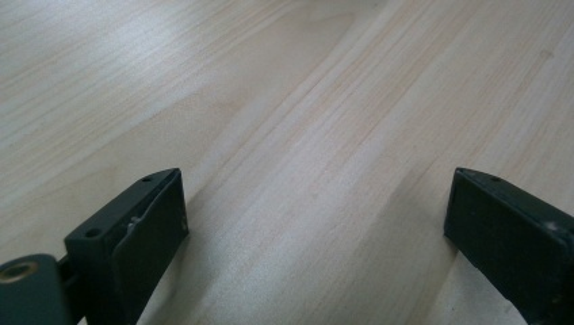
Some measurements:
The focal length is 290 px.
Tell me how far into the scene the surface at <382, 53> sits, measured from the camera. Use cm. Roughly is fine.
14 centimeters
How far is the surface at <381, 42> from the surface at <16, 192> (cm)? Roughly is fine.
17 centimeters
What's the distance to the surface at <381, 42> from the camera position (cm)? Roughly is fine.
14 centimeters
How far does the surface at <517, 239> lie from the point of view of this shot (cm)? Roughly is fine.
6 centimeters
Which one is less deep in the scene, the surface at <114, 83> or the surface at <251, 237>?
The surface at <251, 237>
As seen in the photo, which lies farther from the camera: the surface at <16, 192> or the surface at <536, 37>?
The surface at <536, 37>
